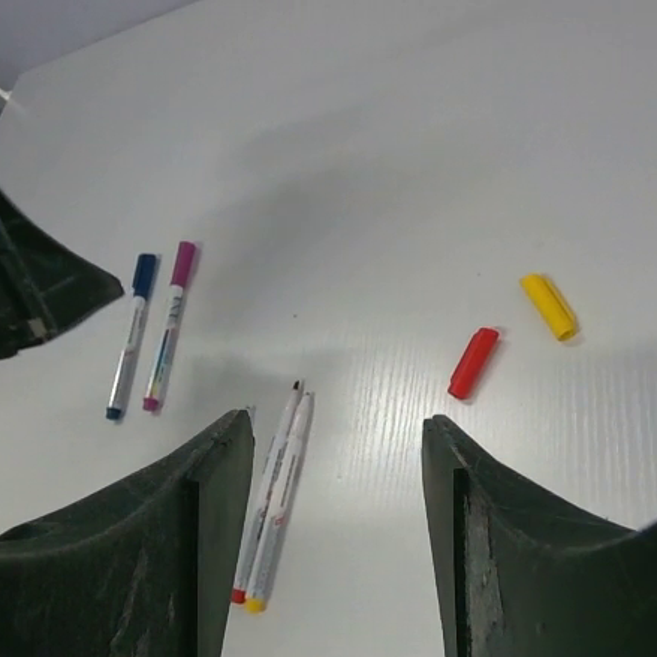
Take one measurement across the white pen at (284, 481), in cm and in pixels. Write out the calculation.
True span ≈ 12.8 cm
Edge pixels: (252, 611), (306, 393)
Span in the image = √((306 − 252)² + (611 − 393)²) = 225 px
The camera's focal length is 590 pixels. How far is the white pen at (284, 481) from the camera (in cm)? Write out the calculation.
Depth = focal length × true span / span in the image = 590 × 12.8 / 225 = 33.6 cm
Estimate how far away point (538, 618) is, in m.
0.062
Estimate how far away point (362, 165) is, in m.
0.428
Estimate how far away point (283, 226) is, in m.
0.440
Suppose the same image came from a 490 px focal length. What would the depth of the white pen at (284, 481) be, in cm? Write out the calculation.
Depth = focal length × true span / span in the image = 490 × 12.8 / 225 = 27.9 cm
